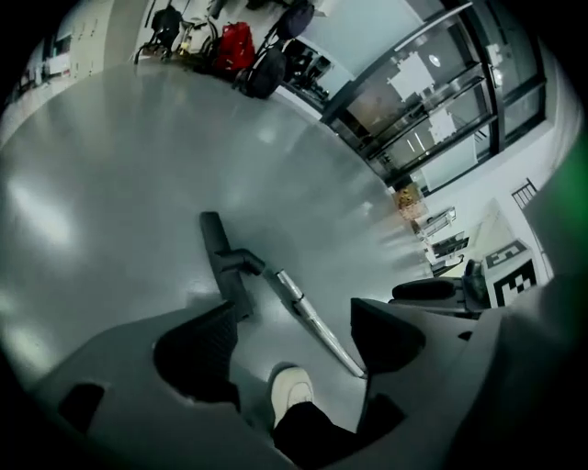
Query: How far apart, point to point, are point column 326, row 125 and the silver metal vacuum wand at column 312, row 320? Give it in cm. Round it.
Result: The distance is about 209 centimetres.
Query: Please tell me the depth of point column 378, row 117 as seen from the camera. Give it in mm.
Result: About 1330 millimetres from the camera.
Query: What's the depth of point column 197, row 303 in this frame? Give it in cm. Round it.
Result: Approximately 25 centimetres.
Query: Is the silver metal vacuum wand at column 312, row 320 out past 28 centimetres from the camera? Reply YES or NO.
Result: YES.
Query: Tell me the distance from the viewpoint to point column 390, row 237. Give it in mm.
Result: Estimated at 1172 millimetres.
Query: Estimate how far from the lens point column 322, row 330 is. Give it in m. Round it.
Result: I'd estimate 0.35 metres.
